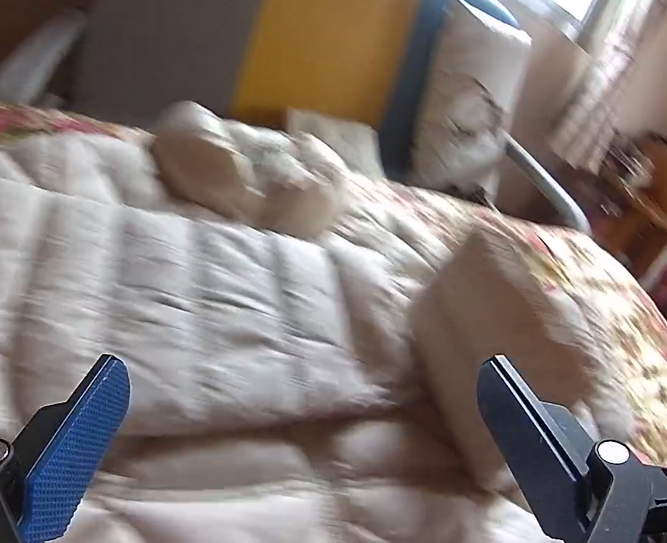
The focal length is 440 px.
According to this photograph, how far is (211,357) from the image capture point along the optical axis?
0.22 metres

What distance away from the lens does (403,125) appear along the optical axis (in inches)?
44.57

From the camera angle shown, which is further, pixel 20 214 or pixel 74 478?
pixel 20 214

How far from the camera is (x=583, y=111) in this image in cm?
149.5

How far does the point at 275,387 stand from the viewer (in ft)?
0.77

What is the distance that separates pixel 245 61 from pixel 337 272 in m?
0.80

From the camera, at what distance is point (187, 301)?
0.24 meters

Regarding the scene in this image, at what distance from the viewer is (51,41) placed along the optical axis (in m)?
0.61

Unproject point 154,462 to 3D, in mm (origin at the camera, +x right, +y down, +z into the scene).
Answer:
(-90, 101, 200)

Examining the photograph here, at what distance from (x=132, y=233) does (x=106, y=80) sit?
2.679ft

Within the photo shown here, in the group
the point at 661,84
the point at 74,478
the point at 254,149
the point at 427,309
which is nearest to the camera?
the point at 74,478

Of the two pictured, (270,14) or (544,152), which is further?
(544,152)

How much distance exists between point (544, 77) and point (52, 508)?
6.197ft

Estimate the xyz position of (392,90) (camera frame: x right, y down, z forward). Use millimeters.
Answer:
(159, -466, 1074)

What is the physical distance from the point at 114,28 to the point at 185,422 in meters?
0.94

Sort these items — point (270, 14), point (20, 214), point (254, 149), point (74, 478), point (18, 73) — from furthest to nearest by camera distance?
point (270, 14) → point (18, 73) → point (254, 149) → point (20, 214) → point (74, 478)

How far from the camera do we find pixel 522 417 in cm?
9.0

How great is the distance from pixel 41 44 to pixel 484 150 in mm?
1075

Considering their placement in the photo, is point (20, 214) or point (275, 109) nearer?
point (20, 214)

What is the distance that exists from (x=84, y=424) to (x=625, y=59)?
194.1 centimetres

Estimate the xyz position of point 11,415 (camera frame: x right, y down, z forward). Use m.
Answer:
(-0.152, 0.073, 0.162)

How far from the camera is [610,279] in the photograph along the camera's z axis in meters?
0.70

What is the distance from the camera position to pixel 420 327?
29.3 cm
